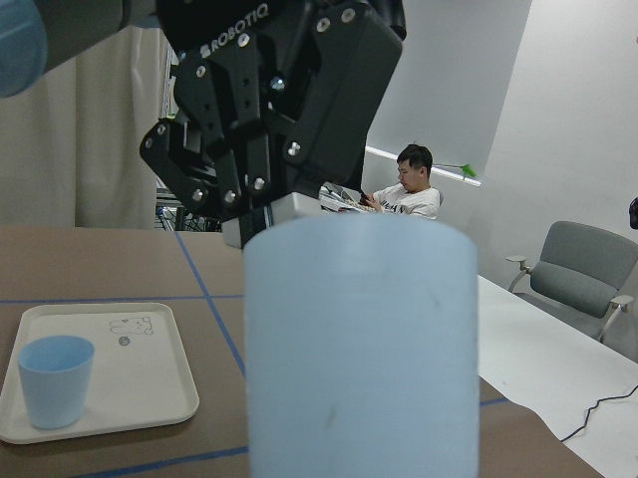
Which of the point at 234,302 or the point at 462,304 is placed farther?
the point at 234,302

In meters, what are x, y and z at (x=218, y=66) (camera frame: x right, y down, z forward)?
(-0.043, -0.073, 0.196)

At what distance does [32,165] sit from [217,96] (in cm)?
163.0

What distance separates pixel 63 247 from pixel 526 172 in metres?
2.68

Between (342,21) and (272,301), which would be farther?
(342,21)

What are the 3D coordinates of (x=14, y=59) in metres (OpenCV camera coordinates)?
(-0.138, -0.081, 0.207)

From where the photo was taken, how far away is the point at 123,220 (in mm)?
1724

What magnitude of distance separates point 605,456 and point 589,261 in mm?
1821

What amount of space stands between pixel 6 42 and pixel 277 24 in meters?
0.12

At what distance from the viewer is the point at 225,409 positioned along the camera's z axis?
1.973ft

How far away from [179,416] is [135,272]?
45.9cm

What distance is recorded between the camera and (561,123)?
2.69m

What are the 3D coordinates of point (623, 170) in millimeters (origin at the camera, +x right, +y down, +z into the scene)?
(1569, -346, 2377)

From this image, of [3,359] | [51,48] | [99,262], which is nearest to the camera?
[51,48]

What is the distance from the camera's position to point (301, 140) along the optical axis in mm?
170

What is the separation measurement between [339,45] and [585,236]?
2643mm

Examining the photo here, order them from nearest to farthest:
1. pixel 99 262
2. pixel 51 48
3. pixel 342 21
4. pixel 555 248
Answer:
pixel 342 21 → pixel 51 48 → pixel 99 262 → pixel 555 248

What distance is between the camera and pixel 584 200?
8.360ft

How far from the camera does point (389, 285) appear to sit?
0.366 feet

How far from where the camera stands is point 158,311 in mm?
807

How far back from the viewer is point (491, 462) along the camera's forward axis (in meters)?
0.59

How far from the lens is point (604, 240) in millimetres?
2346

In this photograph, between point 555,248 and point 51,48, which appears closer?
point 51,48
